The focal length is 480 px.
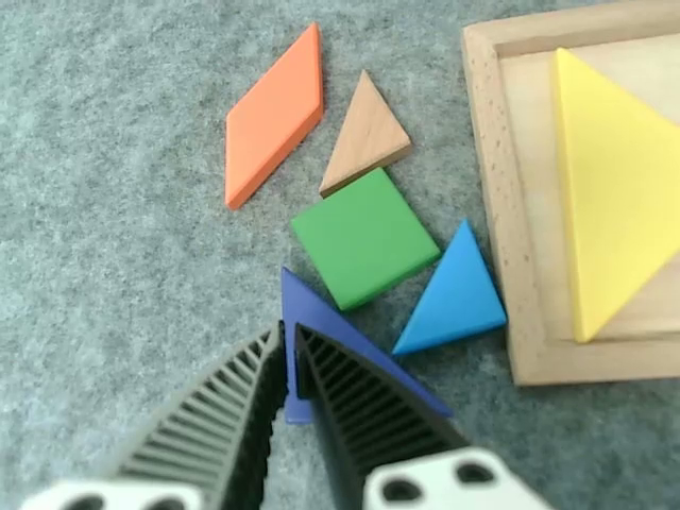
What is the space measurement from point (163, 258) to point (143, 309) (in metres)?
0.018

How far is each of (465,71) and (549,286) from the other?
0.076 m

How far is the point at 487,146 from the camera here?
0.150m

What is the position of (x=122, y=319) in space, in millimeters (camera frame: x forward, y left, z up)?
(164, 70, -24)

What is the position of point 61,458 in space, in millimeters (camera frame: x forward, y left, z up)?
(154, 85, -66)

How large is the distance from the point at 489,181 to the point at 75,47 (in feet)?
0.565

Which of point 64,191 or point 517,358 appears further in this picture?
point 64,191

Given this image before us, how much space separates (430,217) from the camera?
16.1 centimetres

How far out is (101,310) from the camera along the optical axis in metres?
0.166

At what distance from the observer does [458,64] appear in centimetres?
17.0

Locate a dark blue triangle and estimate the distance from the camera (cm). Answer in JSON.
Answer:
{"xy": [303, 305], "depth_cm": 14.6}

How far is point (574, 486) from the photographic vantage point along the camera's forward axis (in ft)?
0.446

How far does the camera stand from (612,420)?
138 millimetres

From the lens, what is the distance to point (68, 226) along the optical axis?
0.176 m

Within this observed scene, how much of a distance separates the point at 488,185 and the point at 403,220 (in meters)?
0.028

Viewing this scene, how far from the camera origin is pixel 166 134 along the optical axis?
0.597 feet

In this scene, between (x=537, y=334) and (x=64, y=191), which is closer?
(x=537, y=334)
